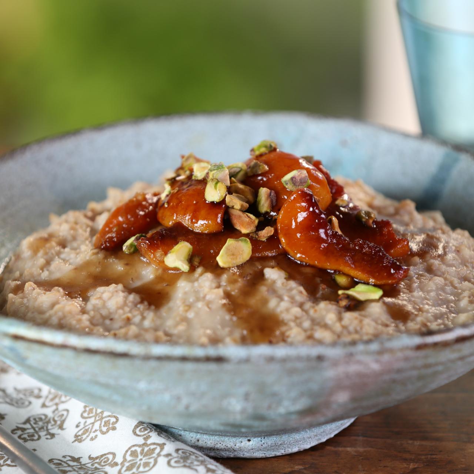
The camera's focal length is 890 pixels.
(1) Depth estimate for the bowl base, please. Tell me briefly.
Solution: Somewhere near 342 mm.
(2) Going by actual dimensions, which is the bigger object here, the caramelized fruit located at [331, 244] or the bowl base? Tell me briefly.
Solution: The bowl base is bigger.
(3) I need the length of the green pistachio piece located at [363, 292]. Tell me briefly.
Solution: Somewhere around 17 mm.
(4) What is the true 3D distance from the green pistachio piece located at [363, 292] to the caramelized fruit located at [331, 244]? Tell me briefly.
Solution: Around 24 mm, point to point.
